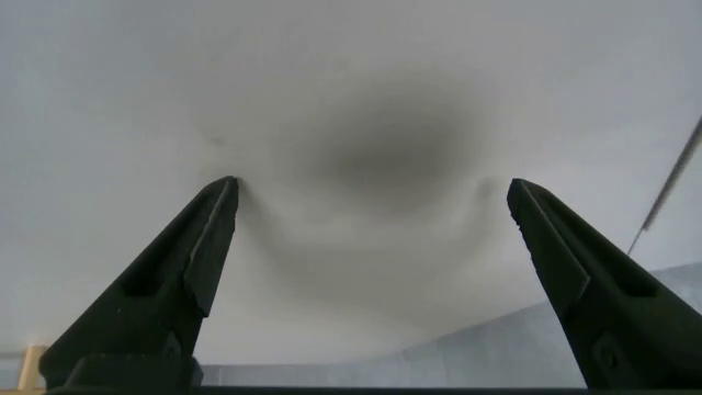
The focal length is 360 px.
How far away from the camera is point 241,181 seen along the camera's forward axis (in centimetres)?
16.2
